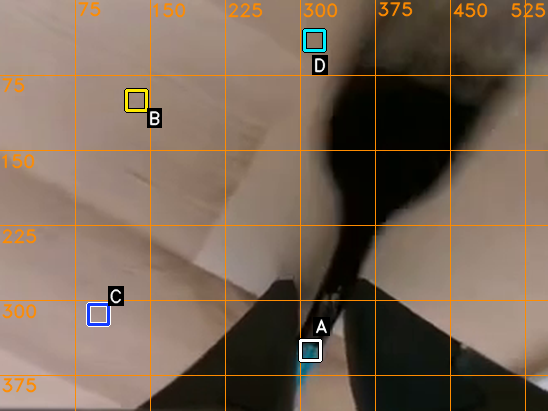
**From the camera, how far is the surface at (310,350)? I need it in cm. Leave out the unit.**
10

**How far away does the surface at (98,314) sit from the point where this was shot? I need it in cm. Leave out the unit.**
11

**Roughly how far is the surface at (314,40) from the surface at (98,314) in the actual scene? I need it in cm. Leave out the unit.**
7

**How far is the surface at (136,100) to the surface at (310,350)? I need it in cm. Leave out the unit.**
6

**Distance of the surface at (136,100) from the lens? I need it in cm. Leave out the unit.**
9

